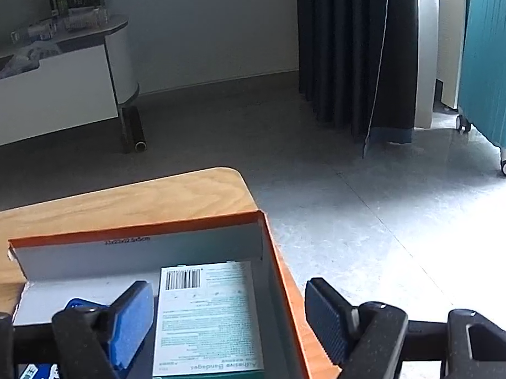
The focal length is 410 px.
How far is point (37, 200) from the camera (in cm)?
116.5
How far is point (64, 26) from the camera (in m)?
1.193
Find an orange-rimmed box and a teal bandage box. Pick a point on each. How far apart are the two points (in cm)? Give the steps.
Orange-rimmed box: pixel (94, 266), depth ~ 33.0 cm
Teal bandage box: pixel (207, 339), depth ~ 24.0 cm
Gap in the image plane ~ 10.3 cm
Depth gap = 33.0 - 24.0 = 9.0 cm
Distance = sqrt(gap in the image plane**2 + depth gap**2) = sqrt(10.3**2 + 9.0**2) = 13.7 cm
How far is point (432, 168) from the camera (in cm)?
111.8
